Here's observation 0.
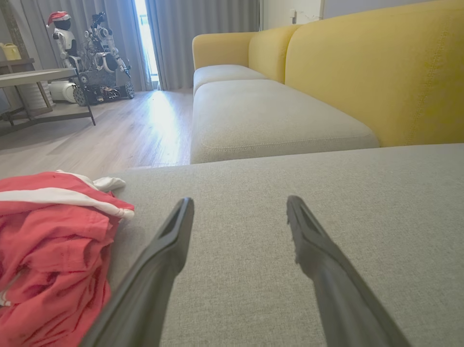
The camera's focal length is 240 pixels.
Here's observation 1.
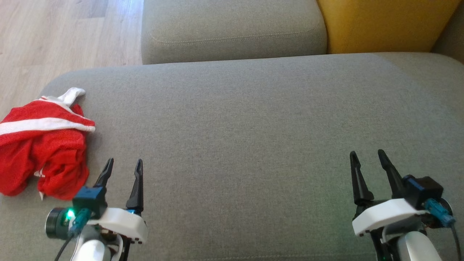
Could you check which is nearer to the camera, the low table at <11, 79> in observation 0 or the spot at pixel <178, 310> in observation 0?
The spot at pixel <178, 310> in observation 0.
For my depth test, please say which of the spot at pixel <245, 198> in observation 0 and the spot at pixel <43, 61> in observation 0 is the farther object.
The spot at pixel <43, 61> in observation 0.
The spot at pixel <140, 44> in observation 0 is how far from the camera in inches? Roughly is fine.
133in.
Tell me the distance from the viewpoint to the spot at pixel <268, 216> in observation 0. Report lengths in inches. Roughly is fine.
12in.
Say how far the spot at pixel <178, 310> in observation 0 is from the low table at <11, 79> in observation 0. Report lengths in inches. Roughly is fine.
83in.
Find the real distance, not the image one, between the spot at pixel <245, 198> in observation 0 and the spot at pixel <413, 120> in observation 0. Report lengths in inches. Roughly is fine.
24in.
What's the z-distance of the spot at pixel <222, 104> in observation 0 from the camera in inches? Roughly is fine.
38in.
